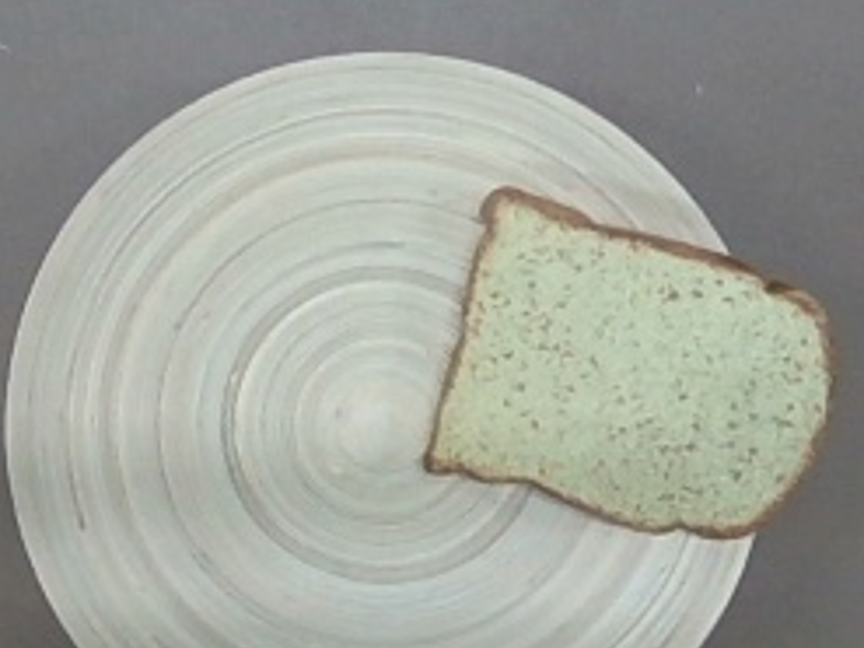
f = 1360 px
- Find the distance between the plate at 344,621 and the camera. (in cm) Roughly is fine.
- 56 centimetres
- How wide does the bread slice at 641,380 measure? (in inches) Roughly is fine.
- 5 inches
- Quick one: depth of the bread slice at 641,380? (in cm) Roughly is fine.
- 52 centimetres
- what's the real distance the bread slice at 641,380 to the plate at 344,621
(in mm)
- 159 millimetres
